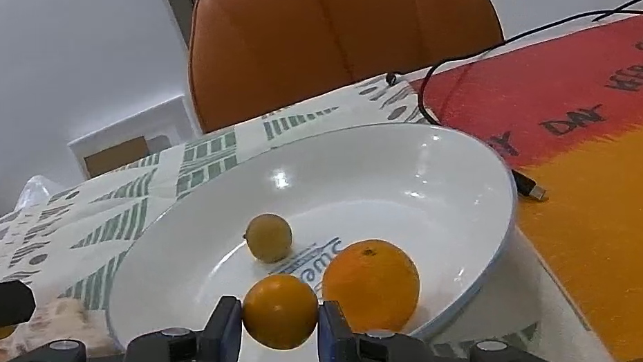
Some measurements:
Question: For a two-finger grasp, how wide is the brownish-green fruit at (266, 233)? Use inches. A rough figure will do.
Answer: 1in

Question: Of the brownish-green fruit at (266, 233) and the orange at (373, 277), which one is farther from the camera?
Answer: The brownish-green fruit

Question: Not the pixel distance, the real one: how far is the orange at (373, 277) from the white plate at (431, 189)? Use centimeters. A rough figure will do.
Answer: 9cm

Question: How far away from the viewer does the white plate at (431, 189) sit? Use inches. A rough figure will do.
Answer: 11in

